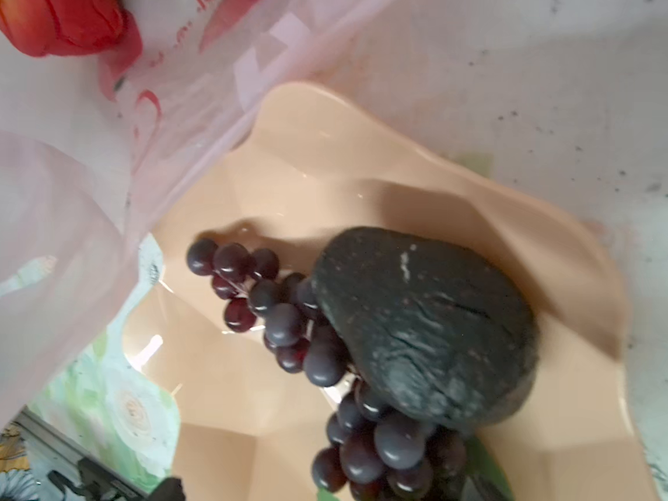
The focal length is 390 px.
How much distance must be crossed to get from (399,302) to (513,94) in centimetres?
9.7

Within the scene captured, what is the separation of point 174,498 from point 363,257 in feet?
0.265

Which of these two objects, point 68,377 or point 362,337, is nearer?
point 362,337

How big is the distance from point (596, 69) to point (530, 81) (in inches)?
0.81

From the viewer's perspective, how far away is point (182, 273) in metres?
0.213

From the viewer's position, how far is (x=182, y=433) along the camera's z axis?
23.5cm

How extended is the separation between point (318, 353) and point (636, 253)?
0.412 ft

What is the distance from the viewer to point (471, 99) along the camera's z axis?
0.167m

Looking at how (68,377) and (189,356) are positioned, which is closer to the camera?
(189,356)

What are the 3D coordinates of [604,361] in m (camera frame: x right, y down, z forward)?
(0.077, 0.030, 0.113)

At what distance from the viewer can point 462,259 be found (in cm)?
12.1

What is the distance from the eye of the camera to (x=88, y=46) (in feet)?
0.846

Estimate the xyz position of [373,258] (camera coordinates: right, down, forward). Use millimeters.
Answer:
(12, 3, 127)

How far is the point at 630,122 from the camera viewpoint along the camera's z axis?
14.3 centimetres

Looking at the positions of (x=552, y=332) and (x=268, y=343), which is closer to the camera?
(x=552, y=332)

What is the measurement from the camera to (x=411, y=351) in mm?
115

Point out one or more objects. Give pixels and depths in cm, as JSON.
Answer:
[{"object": "dark avocado", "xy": [423, 329], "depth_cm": 11.4}, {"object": "purple grapes", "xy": [321, 353], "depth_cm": 16.0}]

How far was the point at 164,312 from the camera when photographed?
0.730 ft
